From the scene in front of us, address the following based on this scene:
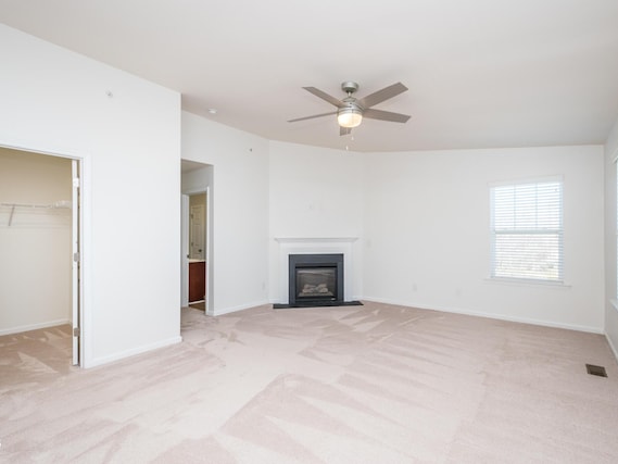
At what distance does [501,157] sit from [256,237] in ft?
13.5

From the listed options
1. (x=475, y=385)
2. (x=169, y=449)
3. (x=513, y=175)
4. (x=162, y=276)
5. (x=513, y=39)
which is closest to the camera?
(x=169, y=449)

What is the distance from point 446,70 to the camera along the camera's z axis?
2916 mm

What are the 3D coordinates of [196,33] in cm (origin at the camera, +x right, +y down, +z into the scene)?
(-87, -154, 264)

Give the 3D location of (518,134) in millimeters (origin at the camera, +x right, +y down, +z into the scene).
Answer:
(2732, -1274, 4402)

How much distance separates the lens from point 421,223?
5.94 meters

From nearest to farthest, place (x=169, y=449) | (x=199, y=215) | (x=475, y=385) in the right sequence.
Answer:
(x=169, y=449), (x=475, y=385), (x=199, y=215)

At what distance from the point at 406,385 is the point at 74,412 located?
8.30 feet

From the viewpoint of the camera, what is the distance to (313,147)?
20.6 ft

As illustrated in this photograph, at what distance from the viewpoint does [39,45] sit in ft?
9.56

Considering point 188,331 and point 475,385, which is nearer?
point 475,385

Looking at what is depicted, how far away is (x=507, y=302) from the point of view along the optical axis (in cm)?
517

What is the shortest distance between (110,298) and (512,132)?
5.06 m

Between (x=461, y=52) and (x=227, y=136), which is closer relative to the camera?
(x=461, y=52)

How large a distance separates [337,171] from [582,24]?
174 inches

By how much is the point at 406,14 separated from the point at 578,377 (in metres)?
3.42

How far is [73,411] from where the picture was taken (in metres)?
2.45

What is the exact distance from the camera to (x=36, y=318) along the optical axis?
180 inches

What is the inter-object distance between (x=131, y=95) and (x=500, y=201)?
522 centimetres

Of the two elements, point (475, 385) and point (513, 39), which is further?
point (475, 385)

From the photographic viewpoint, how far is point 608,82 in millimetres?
2871

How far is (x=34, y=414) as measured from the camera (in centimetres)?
241

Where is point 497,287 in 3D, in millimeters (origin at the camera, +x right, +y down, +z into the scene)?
(2936, 860, 5252)
